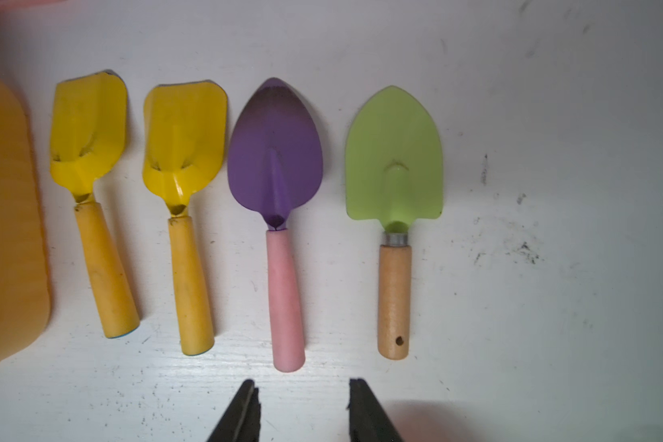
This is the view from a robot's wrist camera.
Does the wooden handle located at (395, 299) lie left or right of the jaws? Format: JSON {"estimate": "right"}
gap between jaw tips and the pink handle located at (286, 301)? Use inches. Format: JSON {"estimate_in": 4.2}
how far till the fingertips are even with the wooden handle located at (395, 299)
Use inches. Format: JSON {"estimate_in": 3.7}
